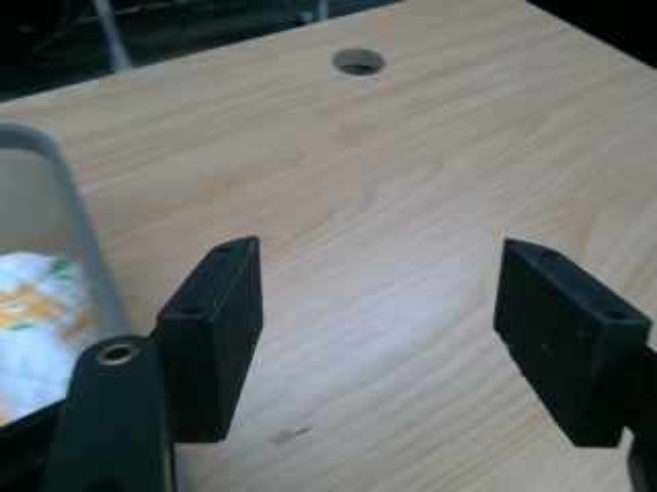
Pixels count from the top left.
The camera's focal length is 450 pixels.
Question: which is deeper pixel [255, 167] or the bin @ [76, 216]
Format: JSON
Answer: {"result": "pixel [255, 167]"}

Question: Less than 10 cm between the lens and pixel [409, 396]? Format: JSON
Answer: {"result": false}

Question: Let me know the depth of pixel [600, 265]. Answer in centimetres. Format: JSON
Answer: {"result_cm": 27.8}

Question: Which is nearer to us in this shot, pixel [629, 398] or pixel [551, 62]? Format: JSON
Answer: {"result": "pixel [629, 398]"}

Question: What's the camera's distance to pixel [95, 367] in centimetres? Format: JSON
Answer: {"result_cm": 6.4}

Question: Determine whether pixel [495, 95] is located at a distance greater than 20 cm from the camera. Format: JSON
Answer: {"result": true}

